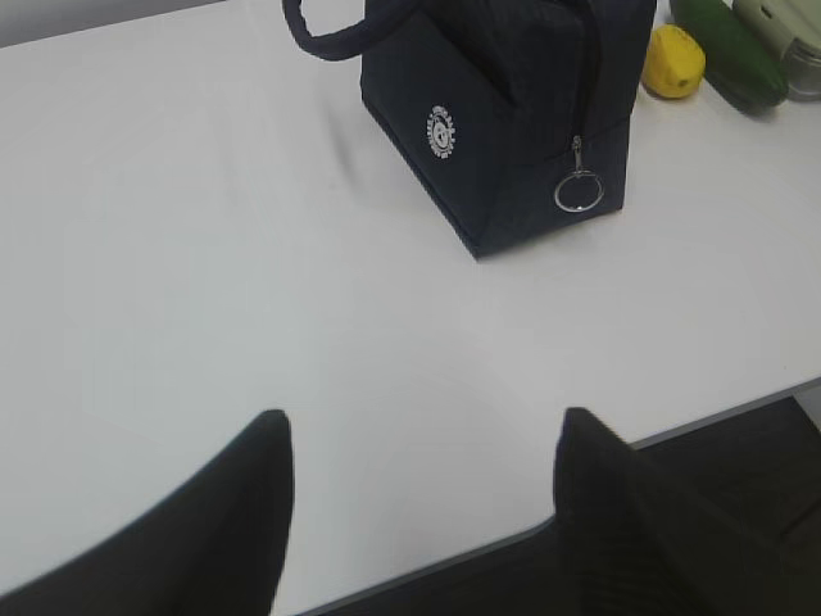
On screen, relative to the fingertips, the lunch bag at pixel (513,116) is higher.
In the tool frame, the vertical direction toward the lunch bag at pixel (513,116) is up.
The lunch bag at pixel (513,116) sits 26 cm from the gripper's fingertips.
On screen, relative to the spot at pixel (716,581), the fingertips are higher.
